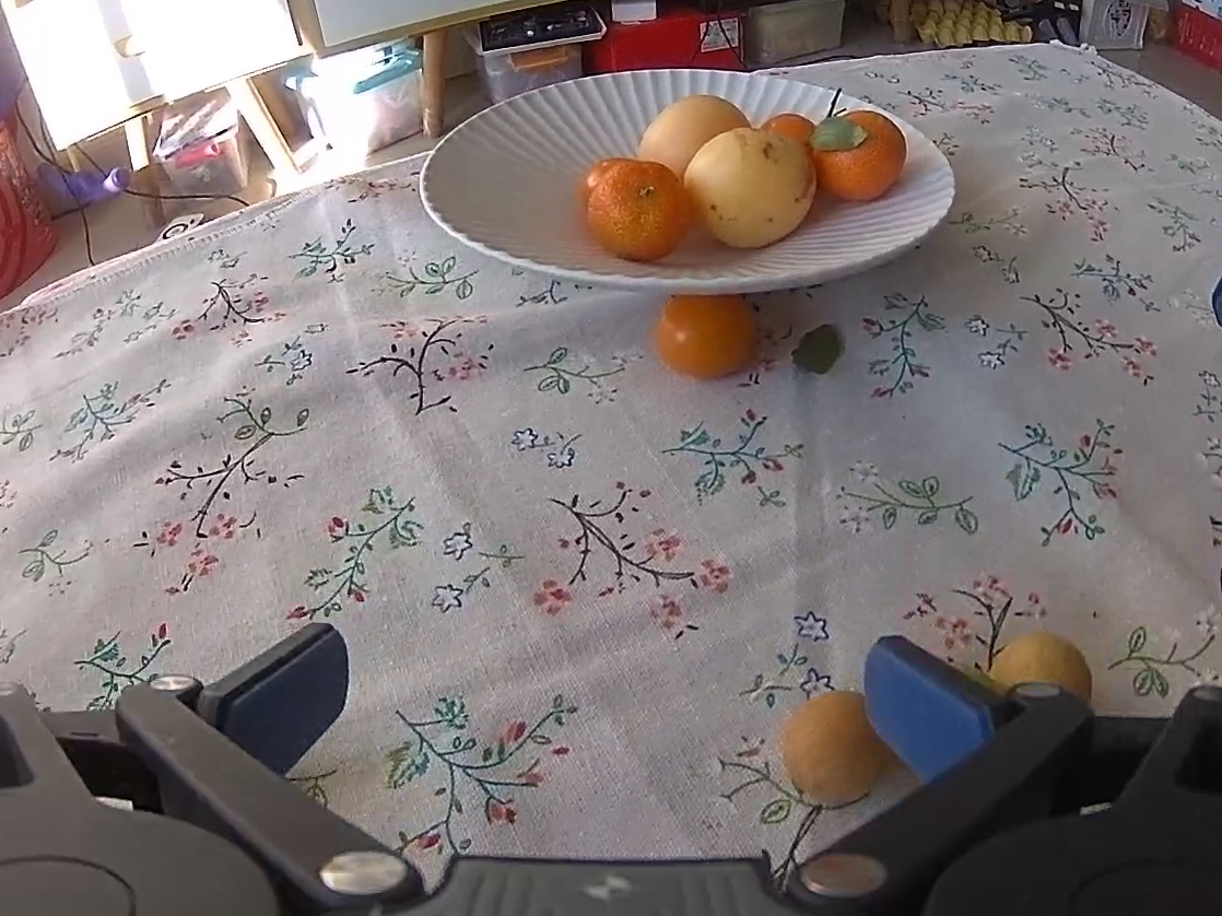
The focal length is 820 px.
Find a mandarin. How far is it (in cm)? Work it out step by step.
Position in the image: (639, 207)
Opposite edges: (585, 210), (692, 210)
Span in pixels = 692 − 585 = 107 px
Real span ≈ 3.9 cm
Distance = focal length × real span / span in pixels = 820 × 3.9 / 107 = 29.9 cm
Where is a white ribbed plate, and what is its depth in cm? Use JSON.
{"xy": [500, 183], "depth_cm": 32.6}
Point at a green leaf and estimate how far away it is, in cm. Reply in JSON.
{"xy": [822, 345], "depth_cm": 28.8}
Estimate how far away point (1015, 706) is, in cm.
9.2
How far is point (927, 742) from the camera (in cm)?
11.0
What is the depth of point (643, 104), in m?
0.377
